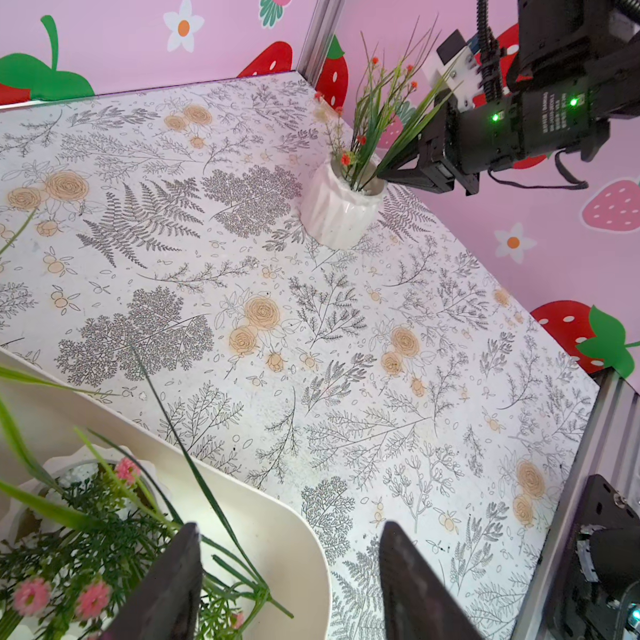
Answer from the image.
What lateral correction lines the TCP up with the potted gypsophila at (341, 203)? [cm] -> Right: 5.4cm
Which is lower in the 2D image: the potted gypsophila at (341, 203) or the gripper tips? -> The gripper tips
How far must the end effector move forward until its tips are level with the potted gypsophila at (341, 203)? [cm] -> 37.2cm
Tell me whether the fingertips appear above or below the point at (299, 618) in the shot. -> Above
